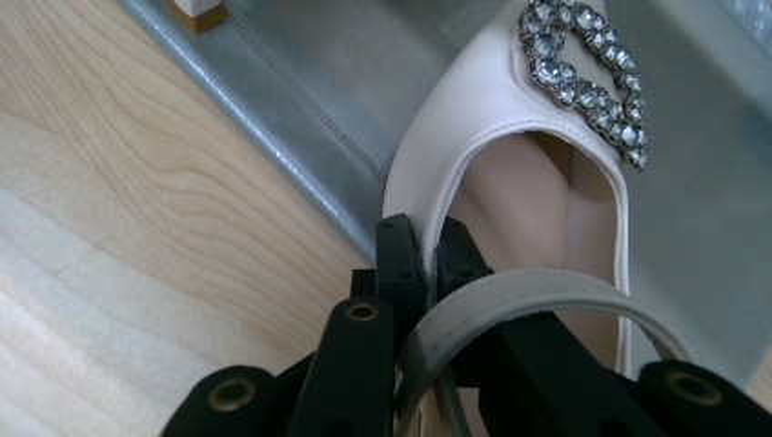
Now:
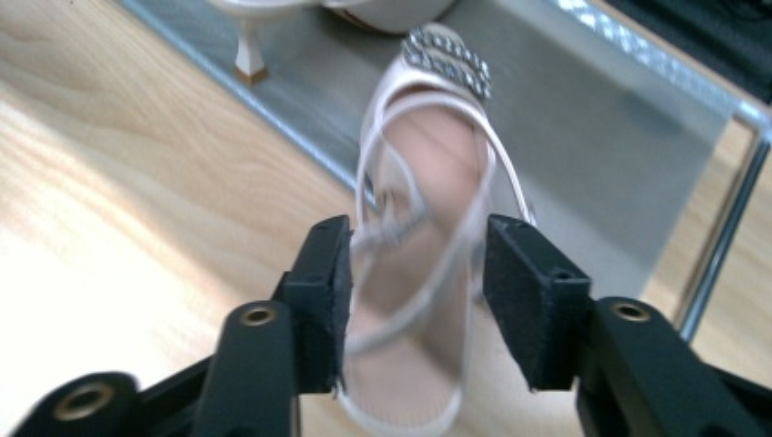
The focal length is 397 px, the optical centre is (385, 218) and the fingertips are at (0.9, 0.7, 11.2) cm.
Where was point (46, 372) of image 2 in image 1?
out of view
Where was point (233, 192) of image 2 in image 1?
[155, 223]
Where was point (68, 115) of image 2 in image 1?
out of view
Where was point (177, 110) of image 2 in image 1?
[63, 63]
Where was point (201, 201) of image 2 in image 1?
[96, 236]
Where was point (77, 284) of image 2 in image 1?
out of view
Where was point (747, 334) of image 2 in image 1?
out of view
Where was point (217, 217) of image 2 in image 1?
[124, 267]
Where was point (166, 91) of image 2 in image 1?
[44, 25]
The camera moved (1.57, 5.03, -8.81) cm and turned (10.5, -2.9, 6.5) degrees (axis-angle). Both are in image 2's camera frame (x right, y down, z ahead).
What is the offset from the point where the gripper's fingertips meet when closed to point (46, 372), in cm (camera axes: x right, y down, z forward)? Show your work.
In image 1: out of view, so can't triangulate
Estimated depth ≈ 17.6 cm
Right of the camera ≈ -15.2 cm
Down from the camera ≈ 6.9 cm
From the fingertips = (right, down, depth) - fingertips = (-15.2, 6.9, 17.6) - (0.9, 0.7, 11.2) = (-16.1, 6.2, 6.4) cm
Between the fingers? no
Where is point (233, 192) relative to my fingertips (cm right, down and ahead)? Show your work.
In image 1: (155, 223)
Lens distortion: small
Corrected for the turn = (155, 223) rotated by (-10.5, 2.9, -6.5) degrees = (182, 321)
Parallax in y = 321 - 192 = 129 px
Pixels from centre = 321 - 218 = 103 px
Depth = (focal length × move down - pixels from centre × move ahead) / parallax = (397 × 5.03 - 103 × (-8.81)) / 129 = (1996.91 - (-907.43)) / 129 = 2904.34 / 129 = 22.5 cm
Right of the camera = (x - centre x) × depth / focal length = (233 - 385) × 22.5 / 397 = -8.6 cm
Down from the camera = (y - centre y) × depth / focal length = (192 - 218) × 22.5 / 397 = -1.5 cm
From the fingertips = (right, down, depth) - fingertips = (-8.6, -1.5, 22.5) - (0.9, 0.7, 11.2) = (-9.5, -2.2, 11.3) cm
Between the fingers? no
